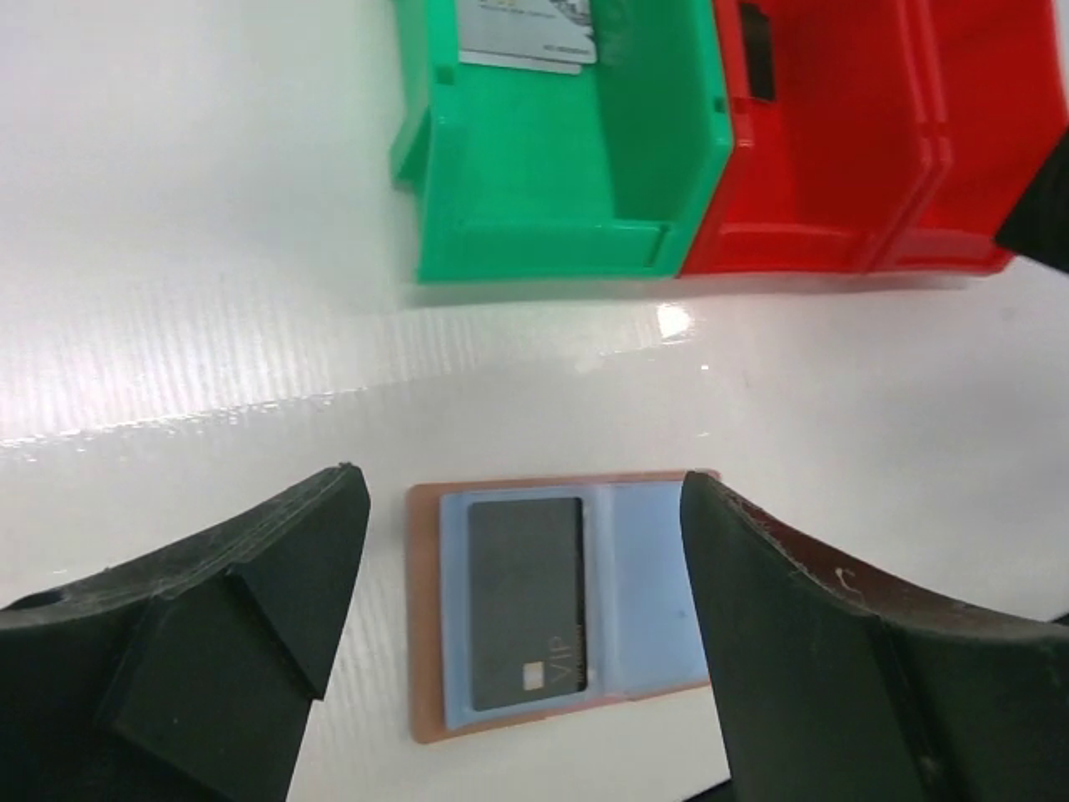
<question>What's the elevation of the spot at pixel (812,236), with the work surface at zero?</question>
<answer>It's 4.5 cm up.</answer>
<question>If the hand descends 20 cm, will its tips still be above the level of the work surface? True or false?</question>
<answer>False</answer>
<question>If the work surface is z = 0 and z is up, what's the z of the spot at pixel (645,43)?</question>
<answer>It's 4.1 cm up.</answer>
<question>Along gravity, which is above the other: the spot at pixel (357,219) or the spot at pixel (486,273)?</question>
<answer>The spot at pixel (486,273) is higher.</answer>
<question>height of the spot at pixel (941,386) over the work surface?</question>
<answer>Its height is 0.0 cm.</answer>
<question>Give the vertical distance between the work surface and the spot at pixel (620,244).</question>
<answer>Its height is 4.2 cm.</answer>
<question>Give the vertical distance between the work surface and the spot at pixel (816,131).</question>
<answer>Its height is 2.0 cm.</answer>
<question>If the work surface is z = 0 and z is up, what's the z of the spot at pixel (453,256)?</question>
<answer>It's 3.7 cm up.</answer>
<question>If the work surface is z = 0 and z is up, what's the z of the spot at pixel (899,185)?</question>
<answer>It's 6.3 cm up.</answer>
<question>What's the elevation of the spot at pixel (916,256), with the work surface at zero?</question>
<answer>It's 3.4 cm up.</answer>
